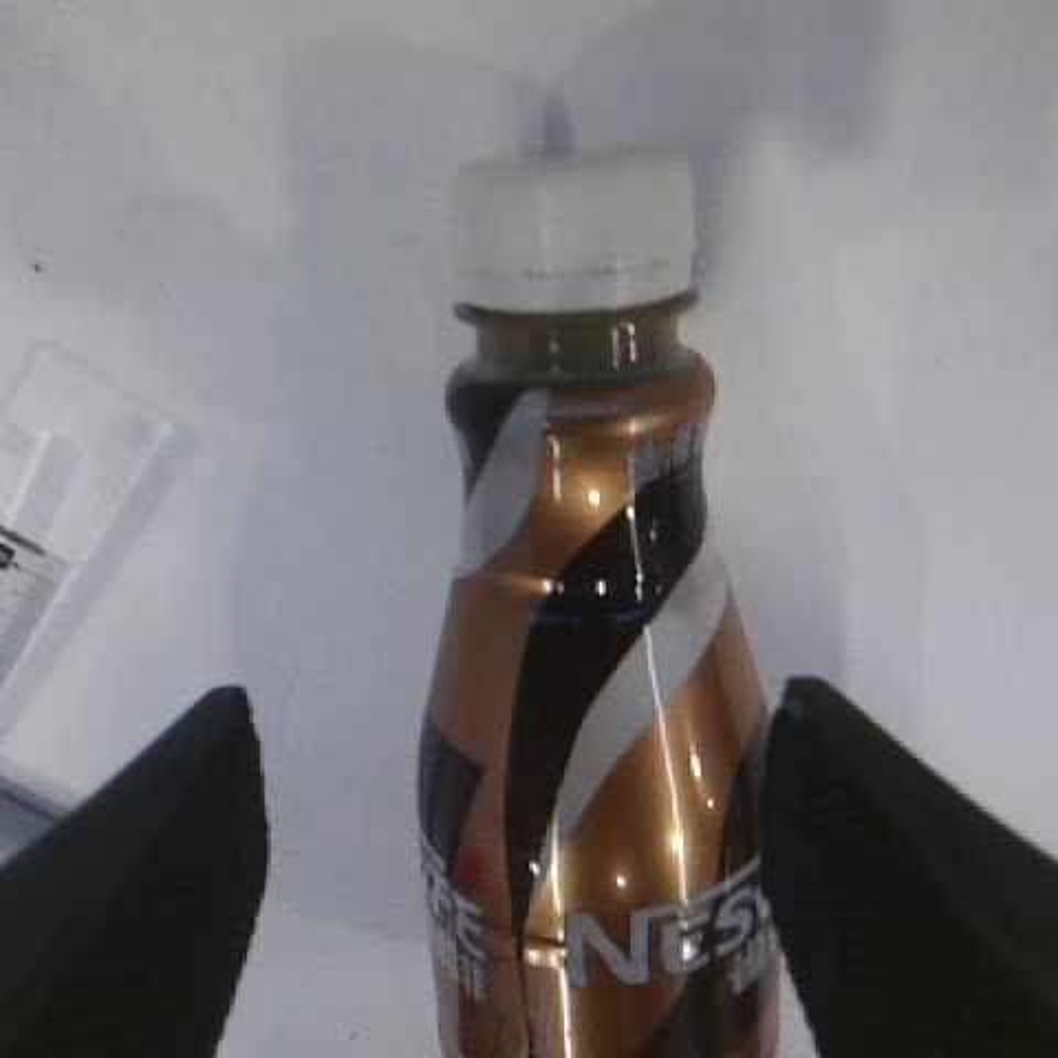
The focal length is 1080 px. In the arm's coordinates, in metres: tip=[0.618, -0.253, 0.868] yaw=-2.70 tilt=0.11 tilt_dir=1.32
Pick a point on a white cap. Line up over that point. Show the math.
White cap: pixel (578, 232)
Where the gripper would land: (515, 584)
Gap right in the picture ≈ 0.007 m
Gap up in the picture ≈ 0.044 m
Picture right, in the arm's axes = (cos(yaw), sin(yaw)) = (cos(-2.70), sin(-2.70)) = (-0.904, -0.427)
Picture up, in the arm's axes = (-sin(yaw), cos(yaw)) = (0.427, -0.904)
Move = gap right × picture right + gap up × picture up = 0.007 × (-0.904, -0.427) + 0.044 × (0.427, -0.904) = (0.012, -0.043) m
Goal = tip + move = (0.618, -0.253) + (0.012, -0.043) = (0.630, -0.296) m
Distance to move = √(0.012² + (-0.043)²) = 0.045 m
Lined up before the move (within 0.02 m)? 0.045 ≥ 0.02, so no
